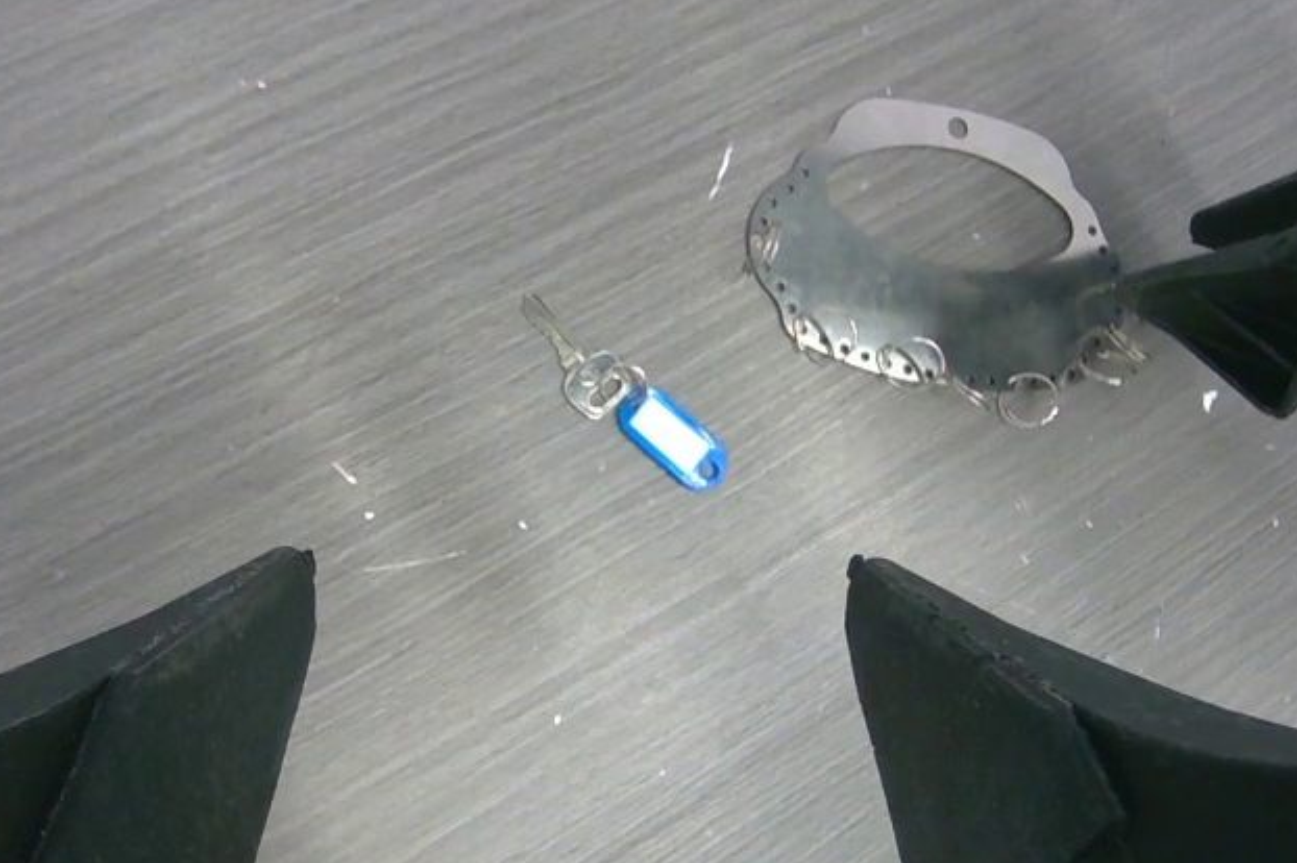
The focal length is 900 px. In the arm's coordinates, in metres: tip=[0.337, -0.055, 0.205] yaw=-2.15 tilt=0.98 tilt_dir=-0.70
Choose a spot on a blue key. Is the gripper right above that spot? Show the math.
Blue key: pixel (662, 428)
Going straight down, the gripper lands at: (499, 553)
Error right in the picture ≈ 0.061 m
Error up in the picture ≈ 0.047 m
Picture right, in the arm's axes = (cos(yaw), sin(yaw)) = (cos(-2.15), sin(-2.15)) = (-0.547, -0.837)
Picture up, in the arm's axes = (-sin(yaw), cos(yaw)) = (0.837, -0.547)
Move = error right * picture right + error up * picture up = 0.061 * (-0.547, -0.837) + 0.047 * (0.837, -0.547) = (0.006, -0.077) m
New position = tip + move = (0.337, -0.055) + (0.006, -0.077) = (0.343, -0.132) m
Length of the move = sqrt(0.006^2 + (-0.077)^2) = 0.077 m
Lined up (within 0.02 m)? 0.077 >= 0.02, so no
